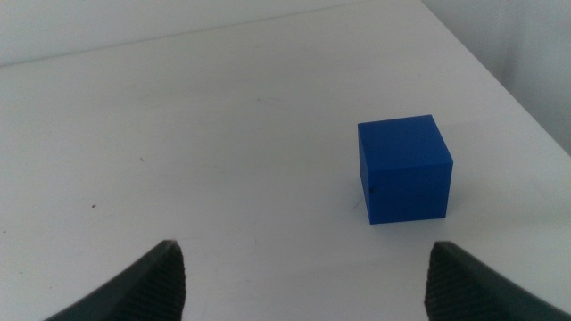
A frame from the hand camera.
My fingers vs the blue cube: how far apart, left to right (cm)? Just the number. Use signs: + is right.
+6.4
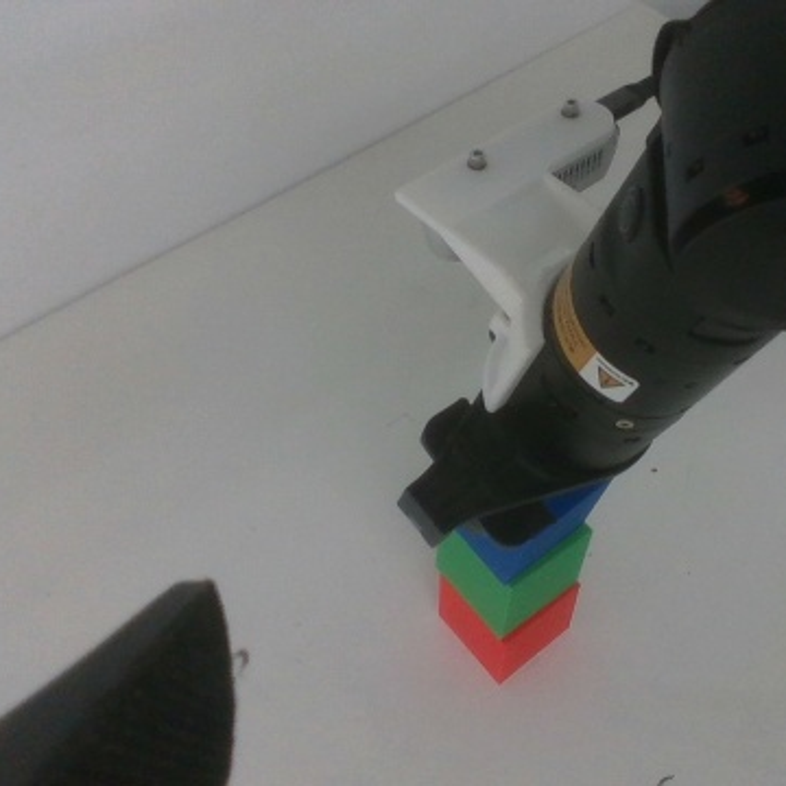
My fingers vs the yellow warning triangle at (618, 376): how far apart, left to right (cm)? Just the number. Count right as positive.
+2.7
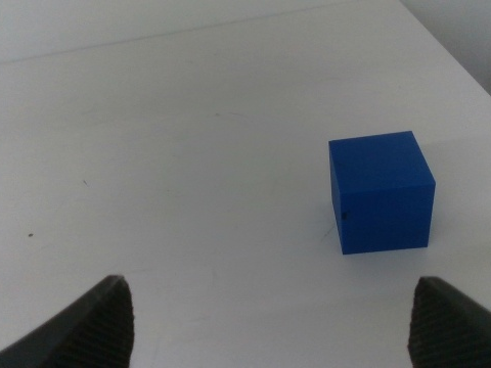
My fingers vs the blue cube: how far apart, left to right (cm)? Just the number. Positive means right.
+6.3
